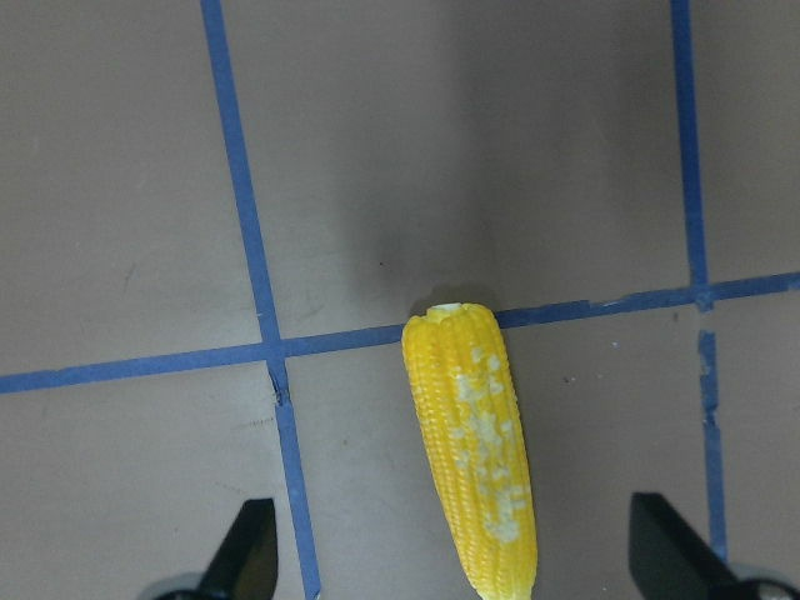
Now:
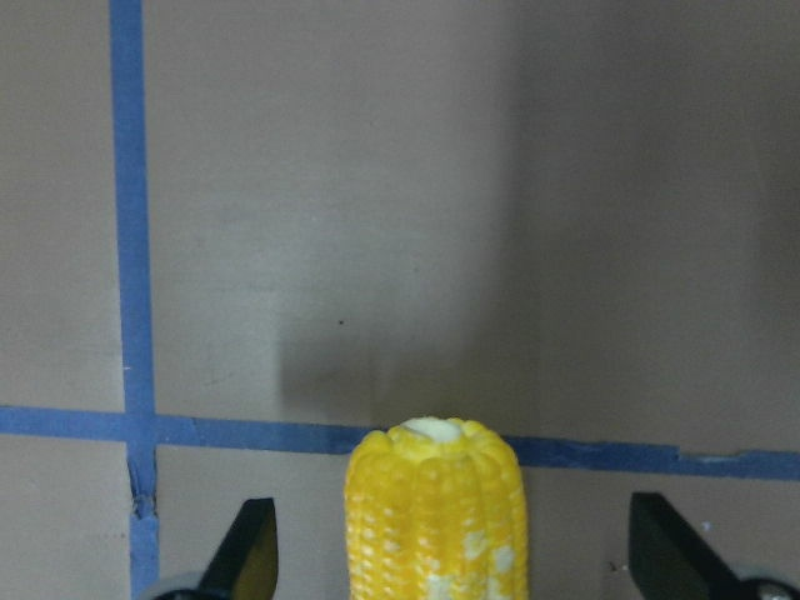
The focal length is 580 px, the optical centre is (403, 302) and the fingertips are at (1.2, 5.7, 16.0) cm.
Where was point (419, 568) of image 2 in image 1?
[450, 374]
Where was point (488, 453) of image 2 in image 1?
[476, 310]
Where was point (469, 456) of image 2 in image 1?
[466, 313]
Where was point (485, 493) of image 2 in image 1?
[478, 329]
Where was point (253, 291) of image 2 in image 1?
[327, 255]
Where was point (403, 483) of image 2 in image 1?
[434, 332]
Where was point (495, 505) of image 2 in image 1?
[484, 335]
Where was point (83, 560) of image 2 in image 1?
[249, 440]
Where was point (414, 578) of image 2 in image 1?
[449, 380]
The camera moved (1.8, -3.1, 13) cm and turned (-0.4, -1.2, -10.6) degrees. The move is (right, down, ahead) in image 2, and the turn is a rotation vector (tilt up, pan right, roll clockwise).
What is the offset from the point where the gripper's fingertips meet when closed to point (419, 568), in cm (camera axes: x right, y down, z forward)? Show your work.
Same point in image 1: (450, 374)
Lens distortion: small
Corrected for the turn = (450, 374) rotated by (0.4, 1.2, 10.6) degrees = (448, 379)
Parallax in y = 379 - 568 = -189 px
Pixels from centre = 379 - 302 = 77 px
Depth = (focal length * move down - pixels from centre * move ahead) / parallax = (580 * (-3.1) - 77 * 13) / (-189) = (-1798 - 1001) / (-189) = -2799 / (-189) = 14.8 cm
Right of the camera = (x - centre x) * depth / focal length = (419 - 403) * 14.8 / 580 = 0.4 cm
Down from the camera = (y - centre y) * depth / focal length = (568 - 302) * 14.8 / 580 = 6.8 cm
Offset = (right, down, depth) - fingertips = (0.4, 6.8, 14.8) - (1.2, 5.7, 16.0) = (-0.8, 1.1, -1.2) cm
Between the fingers? yes
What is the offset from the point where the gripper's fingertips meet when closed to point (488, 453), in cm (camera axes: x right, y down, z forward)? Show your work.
Same point in image 1: (476, 310)
Lens distortion: small
Corrected for the turn = (476, 310) rotated by (0.4, 1.2, 10.6) degrees = (486, 320)
Parallax in y = 320 - 453 = -133 px
Pixels from centre = 320 - 302 = 18 px
Depth = (focal length * move down - pixels from centre * move ahead) / parallax = (580 * (-3.1) - 18 * 13) / (-133) = (-1798 - 234) / (-133) = -2032 / (-133) = 15.3 cm
Right of the camera = (x - centre x) * depth / focal length = (488 - 403) * 15.3 / 580 = 2.2 cm
Down from the camera = (y - centre y) * depth / focal length = (453 - 302) * 15.3 / 580 = 4.0 cm
Offset = (right, down, depth) - fingertips = (2.2, 4.0, 15.3) - (1.2, 5.7, 16.0) = (1.0, -1.7, -0.7) cm
Between the fingers? no
